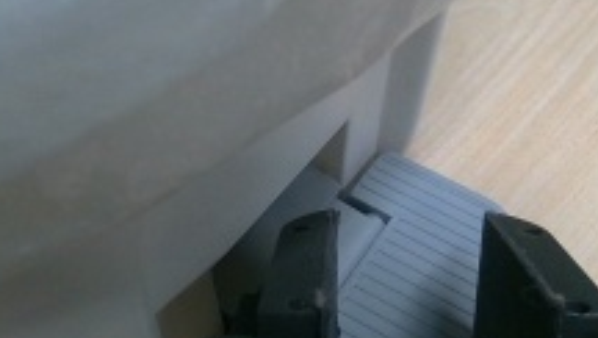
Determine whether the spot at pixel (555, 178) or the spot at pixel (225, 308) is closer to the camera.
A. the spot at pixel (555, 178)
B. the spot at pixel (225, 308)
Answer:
B. the spot at pixel (225, 308)
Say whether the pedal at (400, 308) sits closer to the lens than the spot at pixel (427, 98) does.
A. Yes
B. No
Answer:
A. Yes
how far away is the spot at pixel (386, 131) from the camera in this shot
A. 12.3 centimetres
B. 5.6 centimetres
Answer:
A. 12.3 centimetres
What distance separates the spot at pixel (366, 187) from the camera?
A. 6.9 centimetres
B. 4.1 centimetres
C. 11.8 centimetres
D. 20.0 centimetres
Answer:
C. 11.8 centimetres
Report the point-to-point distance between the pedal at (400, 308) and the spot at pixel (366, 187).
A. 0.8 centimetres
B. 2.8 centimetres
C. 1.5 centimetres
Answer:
B. 2.8 centimetres
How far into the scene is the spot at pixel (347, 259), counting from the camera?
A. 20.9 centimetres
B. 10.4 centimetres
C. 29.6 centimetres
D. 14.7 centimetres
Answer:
B. 10.4 centimetres
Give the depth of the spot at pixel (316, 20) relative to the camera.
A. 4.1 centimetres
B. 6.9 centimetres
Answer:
A. 4.1 centimetres
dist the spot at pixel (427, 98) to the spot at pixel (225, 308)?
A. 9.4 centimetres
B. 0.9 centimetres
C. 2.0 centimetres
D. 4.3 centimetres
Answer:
A. 9.4 centimetres
